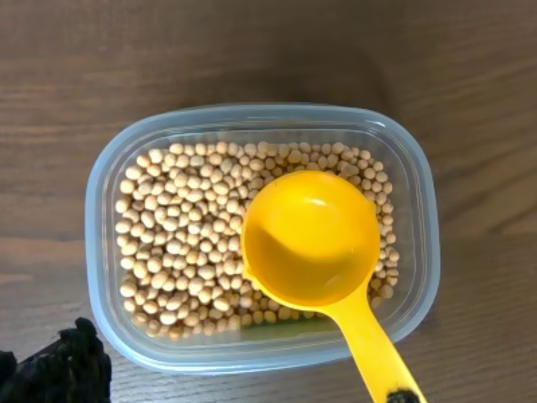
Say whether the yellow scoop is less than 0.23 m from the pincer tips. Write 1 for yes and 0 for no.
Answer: 1
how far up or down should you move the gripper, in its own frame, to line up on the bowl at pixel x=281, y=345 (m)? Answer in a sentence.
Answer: It's 0.076 m down.
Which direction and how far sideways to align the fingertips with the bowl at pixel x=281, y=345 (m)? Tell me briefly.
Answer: About 0.013 m left.
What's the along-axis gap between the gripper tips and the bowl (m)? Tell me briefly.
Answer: 0.083 m from the fingertips.
